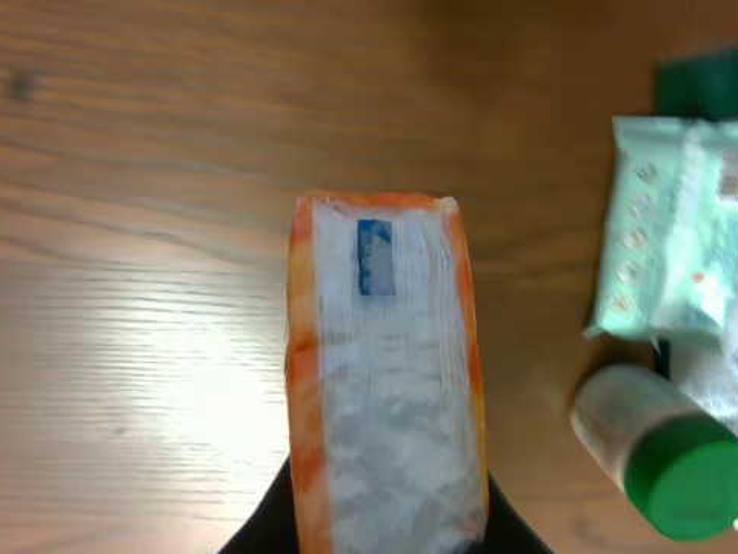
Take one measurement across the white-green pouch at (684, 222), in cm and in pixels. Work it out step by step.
True size: about 12.5 cm
Edge pixels: (670, 337), (698, 121)
Apparent size = sqrt((698 - 670)^2 + (337 - 121)^2) = 218 px
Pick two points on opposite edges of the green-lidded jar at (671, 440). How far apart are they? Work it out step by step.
True size: about 6.1 cm
Edge pixels: (622, 489), (702, 410)
Apparent size = sqrt((702 - 622)^2 + (489 - 410)^2) = 112 px
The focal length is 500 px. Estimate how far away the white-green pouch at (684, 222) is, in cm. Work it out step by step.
Depth = focal length * true size / apparent size = 500 * 12.5 / 218 = 28.7 cm
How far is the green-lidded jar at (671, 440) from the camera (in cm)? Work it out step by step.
Depth = focal length * true size / apparent size = 500 * 6.1 / 112 = 27.2 cm
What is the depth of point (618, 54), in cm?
26.2
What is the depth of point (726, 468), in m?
0.256
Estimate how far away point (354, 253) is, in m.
0.067
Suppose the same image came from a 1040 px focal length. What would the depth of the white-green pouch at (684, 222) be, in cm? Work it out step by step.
Depth = focal length * true size / apparent size = 1040 * 12.5 / 218 = 59.6 cm
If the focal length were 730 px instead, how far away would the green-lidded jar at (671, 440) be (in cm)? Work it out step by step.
Depth = focal length * true size / apparent size = 730 * 6.1 / 112 = 39.8 cm
